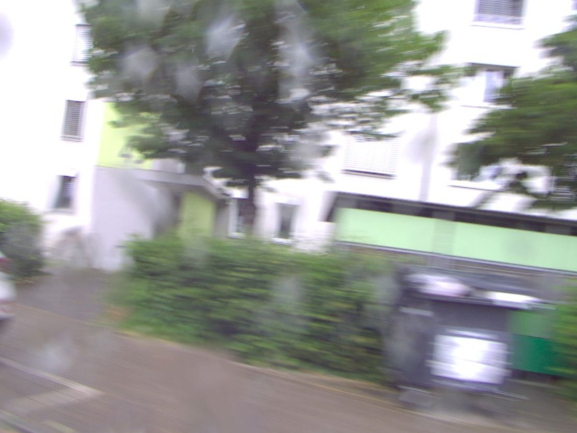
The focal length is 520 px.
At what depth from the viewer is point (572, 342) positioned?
21.3ft

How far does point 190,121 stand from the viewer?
8.56 meters

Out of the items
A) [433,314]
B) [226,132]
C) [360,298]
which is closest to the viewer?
[433,314]

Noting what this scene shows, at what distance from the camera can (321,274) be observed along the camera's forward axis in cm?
642

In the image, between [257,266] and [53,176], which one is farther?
[53,176]

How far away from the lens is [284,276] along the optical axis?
6.36m

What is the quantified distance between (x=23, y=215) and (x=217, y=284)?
735 centimetres

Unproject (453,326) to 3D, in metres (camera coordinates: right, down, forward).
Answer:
(1.64, 1.06, 5.20)

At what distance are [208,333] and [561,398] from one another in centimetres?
462

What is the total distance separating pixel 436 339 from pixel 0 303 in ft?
14.1

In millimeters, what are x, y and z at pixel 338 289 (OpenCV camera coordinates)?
(604, 874, 6348)

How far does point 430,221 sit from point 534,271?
5.32ft

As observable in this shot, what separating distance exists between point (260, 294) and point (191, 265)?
4.64 feet

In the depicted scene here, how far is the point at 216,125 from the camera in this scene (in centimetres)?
864

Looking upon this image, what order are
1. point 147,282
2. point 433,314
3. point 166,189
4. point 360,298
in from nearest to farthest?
1. point 433,314
2. point 360,298
3. point 147,282
4. point 166,189

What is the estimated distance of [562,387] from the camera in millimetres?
6823

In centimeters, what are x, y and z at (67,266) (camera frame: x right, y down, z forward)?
(-623, 135, 1405)

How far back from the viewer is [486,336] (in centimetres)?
525

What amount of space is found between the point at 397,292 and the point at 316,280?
40.6 inches

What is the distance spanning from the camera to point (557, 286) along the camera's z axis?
7.33 m

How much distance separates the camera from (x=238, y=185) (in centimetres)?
922

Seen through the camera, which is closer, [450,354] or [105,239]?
[450,354]
